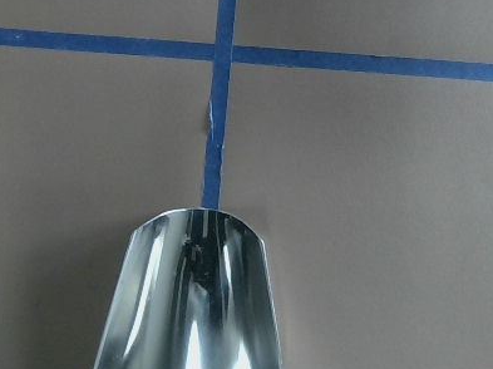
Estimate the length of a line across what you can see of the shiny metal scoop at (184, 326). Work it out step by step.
Real size ≈ 8.9 cm
Edge pixels: (106, 326), (275, 326)
Apparent size = 275 - 106 = 169 px
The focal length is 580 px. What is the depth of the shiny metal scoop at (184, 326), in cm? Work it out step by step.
Depth = focal length × real size / apparent size = 580 × 8.9 / 169 = 30.5 cm
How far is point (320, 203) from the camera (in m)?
0.328
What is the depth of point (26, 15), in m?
0.336
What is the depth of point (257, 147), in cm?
33.1
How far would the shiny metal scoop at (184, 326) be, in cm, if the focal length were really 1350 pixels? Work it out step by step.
Depth = focal length × real size / apparent size = 1350 × 8.9 / 169 = 71.1 cm
